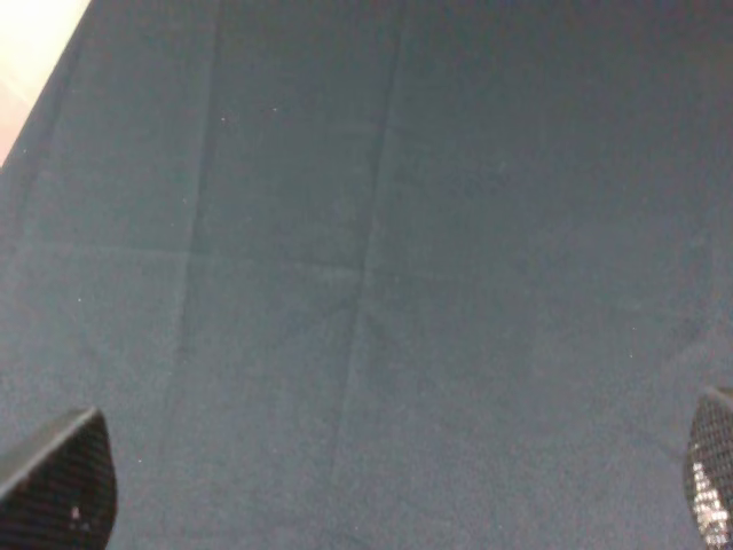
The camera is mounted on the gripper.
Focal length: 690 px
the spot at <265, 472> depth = 35.1 cm
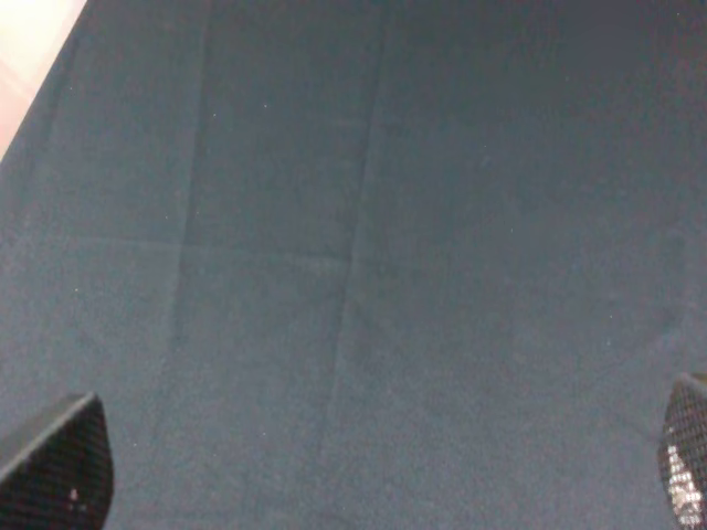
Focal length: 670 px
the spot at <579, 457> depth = 35.8 cm
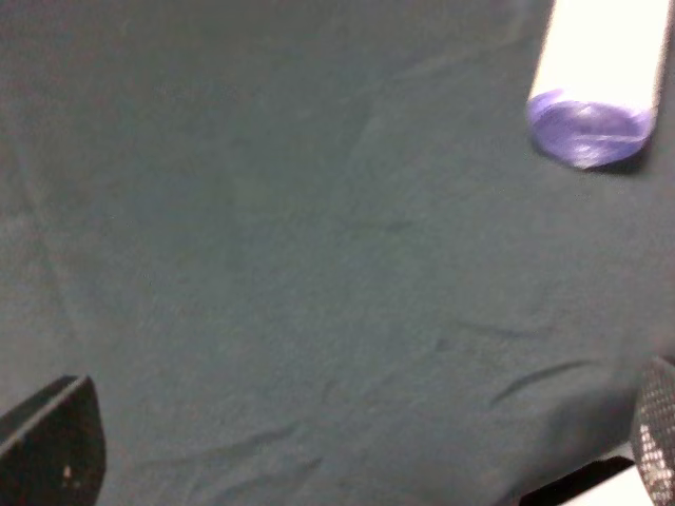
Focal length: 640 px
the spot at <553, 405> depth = 34.0 cm
